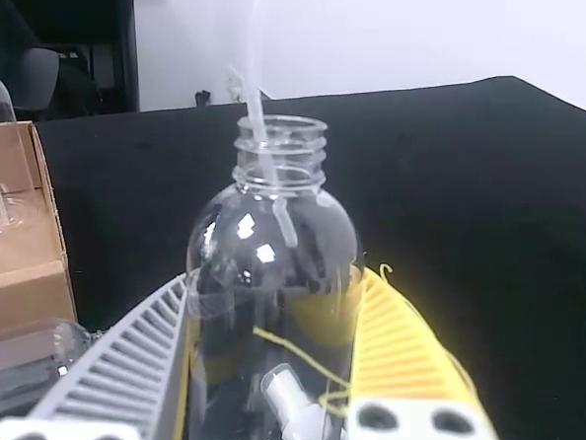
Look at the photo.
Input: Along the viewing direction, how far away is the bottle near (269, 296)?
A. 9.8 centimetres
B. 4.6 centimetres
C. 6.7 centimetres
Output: A
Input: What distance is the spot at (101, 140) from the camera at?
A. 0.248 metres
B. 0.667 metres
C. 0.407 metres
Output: C
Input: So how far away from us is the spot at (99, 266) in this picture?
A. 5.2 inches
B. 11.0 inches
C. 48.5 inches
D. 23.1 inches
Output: B
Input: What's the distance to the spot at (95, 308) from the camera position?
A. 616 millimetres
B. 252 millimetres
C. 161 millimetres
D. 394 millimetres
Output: B
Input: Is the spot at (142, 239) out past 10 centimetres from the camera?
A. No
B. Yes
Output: B
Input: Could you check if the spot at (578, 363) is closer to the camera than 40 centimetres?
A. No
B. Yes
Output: B
